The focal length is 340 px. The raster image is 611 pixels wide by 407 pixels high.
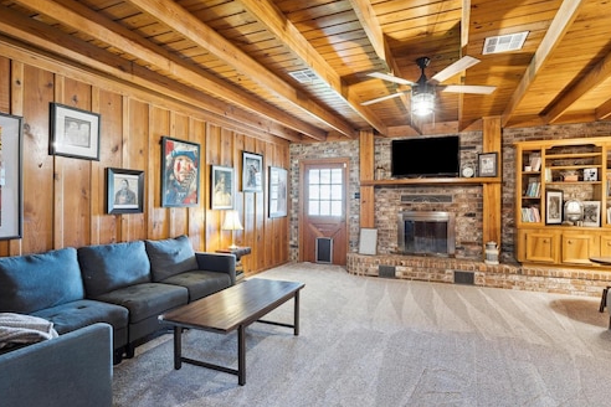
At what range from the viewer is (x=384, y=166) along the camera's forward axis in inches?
244

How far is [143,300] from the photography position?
2.91 metres

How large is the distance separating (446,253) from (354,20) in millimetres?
4385

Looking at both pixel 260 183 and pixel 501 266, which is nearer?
pixel 501 266

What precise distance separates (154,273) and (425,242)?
14.0 ft

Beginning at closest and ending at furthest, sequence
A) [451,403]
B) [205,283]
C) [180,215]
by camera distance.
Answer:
1. [451,403]
2. [205,283]
3. [180,215]

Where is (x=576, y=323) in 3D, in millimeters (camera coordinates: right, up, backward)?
(2834, -1246, -3383)

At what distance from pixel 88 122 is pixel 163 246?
4.71 feet

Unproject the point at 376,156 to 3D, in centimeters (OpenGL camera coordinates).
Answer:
(135, 87, -624)

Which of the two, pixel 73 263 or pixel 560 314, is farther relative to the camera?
pixel 560 314

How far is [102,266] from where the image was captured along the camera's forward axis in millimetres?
3191

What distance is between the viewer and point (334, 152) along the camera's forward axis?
663 centimetres

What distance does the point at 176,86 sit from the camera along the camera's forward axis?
3.83 meters

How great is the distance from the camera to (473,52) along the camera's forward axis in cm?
284

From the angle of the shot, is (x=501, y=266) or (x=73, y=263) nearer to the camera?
(x=73, y=263)

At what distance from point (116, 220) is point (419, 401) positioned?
331 centimetres

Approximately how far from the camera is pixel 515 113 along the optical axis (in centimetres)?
465

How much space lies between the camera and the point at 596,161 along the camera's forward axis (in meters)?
4.75

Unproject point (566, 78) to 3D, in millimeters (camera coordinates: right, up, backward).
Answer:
(2675, 1275, -3270)

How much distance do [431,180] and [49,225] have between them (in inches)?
199

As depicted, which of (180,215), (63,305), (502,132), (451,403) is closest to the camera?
(451,403)

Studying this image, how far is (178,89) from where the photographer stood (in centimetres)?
385

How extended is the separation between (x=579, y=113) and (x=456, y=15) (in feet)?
12.0
